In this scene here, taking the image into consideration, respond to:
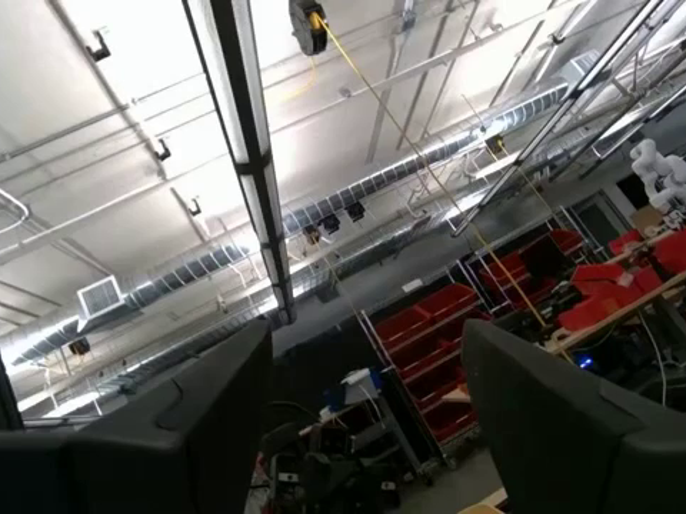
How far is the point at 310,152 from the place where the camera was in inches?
139.12

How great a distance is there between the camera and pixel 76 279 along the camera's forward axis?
11.410 ft

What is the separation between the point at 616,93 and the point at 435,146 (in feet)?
7.591

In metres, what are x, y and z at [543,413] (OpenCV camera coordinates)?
(0.032, 0.025, 0.075)

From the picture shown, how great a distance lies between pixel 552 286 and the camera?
3581 millimetres

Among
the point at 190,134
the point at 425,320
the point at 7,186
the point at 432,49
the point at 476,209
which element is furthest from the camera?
the point at 476,209

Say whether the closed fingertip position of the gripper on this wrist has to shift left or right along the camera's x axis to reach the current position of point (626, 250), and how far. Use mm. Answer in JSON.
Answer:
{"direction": "right", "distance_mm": 1787}

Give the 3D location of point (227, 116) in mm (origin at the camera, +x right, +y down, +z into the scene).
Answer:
(-415, -504, 1648)

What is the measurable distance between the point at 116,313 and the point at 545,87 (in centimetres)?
424.9

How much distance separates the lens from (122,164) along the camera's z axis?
2.725m

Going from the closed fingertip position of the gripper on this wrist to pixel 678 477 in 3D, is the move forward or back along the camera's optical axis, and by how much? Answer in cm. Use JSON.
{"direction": "back", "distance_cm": 5.9}

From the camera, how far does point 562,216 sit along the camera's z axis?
16.033 ft

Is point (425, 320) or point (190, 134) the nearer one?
point (190, 134)

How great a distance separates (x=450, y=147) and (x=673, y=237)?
1956mm

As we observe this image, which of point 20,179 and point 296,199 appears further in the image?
point 296,199

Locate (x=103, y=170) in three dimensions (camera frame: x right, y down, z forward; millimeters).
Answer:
(-1422, -512, 2678)

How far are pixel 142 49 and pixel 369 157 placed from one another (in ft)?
7.410

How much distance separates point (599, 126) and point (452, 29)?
2745 mm

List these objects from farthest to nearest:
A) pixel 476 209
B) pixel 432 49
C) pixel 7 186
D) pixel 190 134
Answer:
pixel 476 209, pixel 432 49, pixel 190 134, pixel 7 186

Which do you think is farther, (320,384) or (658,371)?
(320,384)

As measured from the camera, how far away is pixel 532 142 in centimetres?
476.4

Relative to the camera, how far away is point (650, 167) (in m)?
2.933

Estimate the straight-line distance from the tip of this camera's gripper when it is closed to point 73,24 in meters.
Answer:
2.324

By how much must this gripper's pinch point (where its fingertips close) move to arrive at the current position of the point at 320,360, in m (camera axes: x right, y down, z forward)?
(-0.212, 0.918, 4.086)

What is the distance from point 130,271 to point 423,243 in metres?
2.870

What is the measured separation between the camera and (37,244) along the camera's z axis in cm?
285.4

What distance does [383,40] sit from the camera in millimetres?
2968
